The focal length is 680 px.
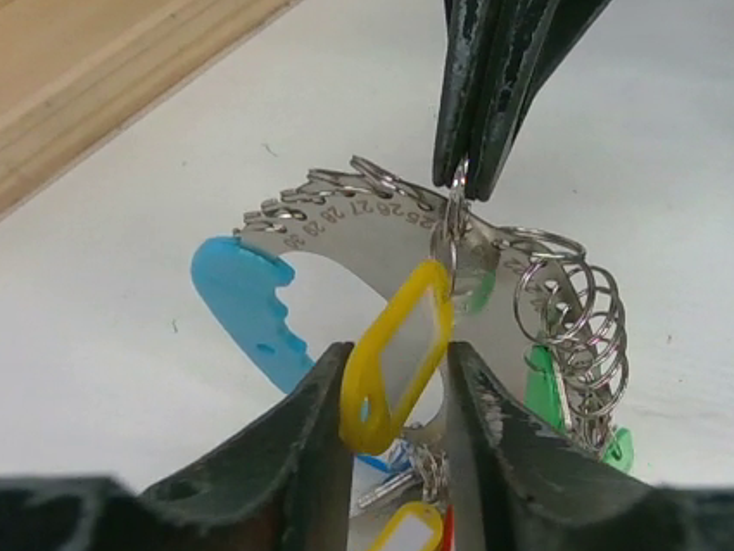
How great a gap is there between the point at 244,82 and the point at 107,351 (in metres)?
0.22

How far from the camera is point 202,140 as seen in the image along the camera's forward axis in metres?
0.47

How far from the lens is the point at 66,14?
57.0cm

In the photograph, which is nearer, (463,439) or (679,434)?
(463,439)

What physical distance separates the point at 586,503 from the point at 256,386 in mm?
304

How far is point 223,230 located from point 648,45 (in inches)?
12.19

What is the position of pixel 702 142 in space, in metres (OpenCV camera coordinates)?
(0.204, -0.081, 0.395)

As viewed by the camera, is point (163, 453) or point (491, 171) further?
point (163, 453)

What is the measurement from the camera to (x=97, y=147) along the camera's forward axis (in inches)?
18.77

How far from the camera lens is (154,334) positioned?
1.265ft

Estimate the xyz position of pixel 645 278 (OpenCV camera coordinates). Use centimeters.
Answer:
(14.9, 0.2, 35.1)

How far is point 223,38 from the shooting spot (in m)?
0.51

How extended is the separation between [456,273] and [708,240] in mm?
268

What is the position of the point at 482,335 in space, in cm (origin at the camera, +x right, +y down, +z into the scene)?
(2.9, 1.5, 16.5)

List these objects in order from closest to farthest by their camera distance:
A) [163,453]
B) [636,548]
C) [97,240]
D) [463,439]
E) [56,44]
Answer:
[636,548] < [463,439] < [163,453] < [97,240] < [56,44]

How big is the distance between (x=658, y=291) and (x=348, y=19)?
0.31 metres

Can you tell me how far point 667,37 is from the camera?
0.45 metres

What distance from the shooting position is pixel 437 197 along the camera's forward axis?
0.462 ft

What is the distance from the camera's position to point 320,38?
0.51m

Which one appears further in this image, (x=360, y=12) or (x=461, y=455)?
(x=360, y=12)

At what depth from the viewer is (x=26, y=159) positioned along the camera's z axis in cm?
44.7

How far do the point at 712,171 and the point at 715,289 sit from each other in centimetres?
8.2

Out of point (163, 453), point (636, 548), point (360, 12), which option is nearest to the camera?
point (636, 548)
